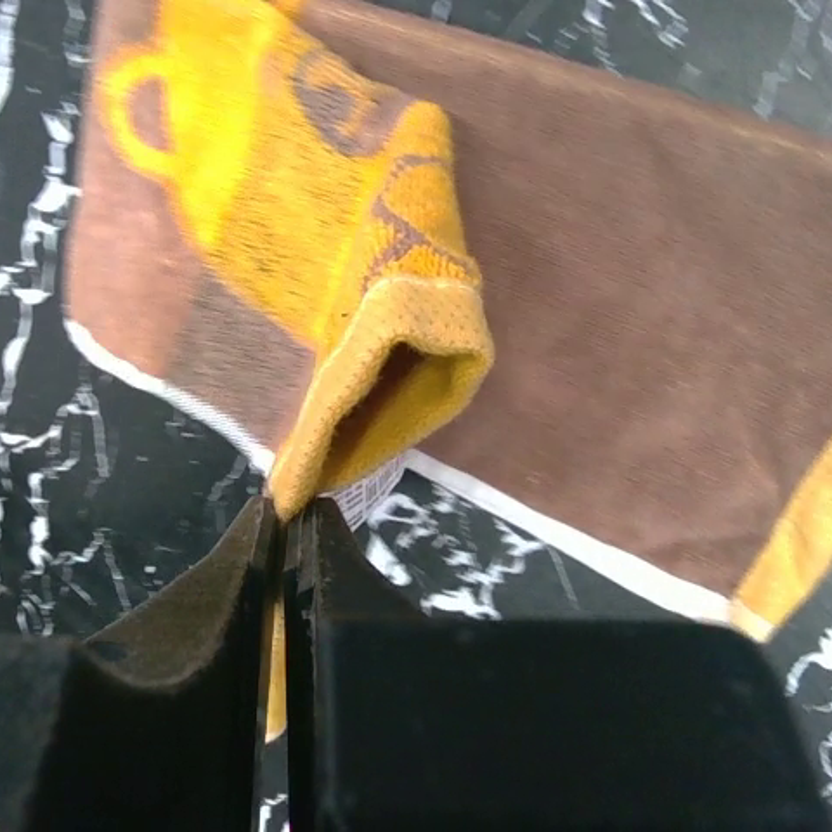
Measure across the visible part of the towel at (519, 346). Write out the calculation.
Actual size ~ 13.0 cm
Edges: (476, 501), (596, 72)
Size in the image = sqrt((596 - 476)**2 + (501 - 72)**2) = 445 px
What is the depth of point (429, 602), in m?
0.268
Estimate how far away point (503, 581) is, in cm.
25.1
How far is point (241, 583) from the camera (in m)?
0.095
